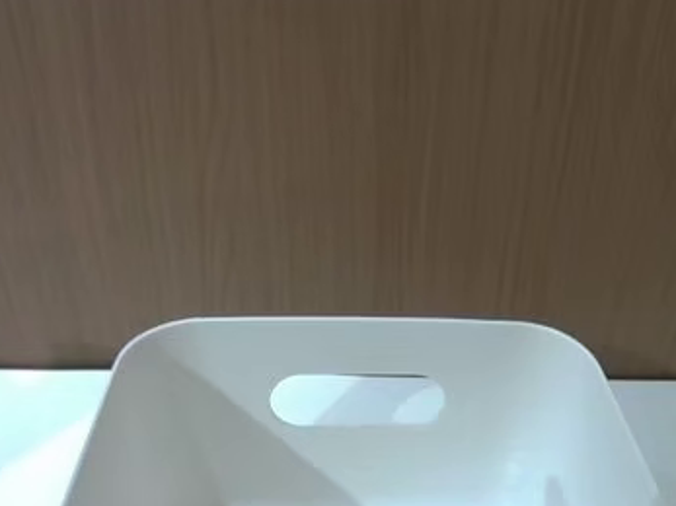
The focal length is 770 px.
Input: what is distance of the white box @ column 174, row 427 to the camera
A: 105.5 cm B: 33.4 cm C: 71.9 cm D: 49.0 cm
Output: B
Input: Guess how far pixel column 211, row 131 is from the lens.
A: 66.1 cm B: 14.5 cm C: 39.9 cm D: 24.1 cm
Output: C
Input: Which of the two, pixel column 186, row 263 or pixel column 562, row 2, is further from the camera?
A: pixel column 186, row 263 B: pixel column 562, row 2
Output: A
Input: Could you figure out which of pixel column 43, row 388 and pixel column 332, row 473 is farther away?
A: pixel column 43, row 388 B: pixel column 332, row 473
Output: A
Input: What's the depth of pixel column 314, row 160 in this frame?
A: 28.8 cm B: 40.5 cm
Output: B
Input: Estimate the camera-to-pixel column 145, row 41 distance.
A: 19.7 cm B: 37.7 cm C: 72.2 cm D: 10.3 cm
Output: B
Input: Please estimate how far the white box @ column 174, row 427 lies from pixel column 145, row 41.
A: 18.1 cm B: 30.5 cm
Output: A
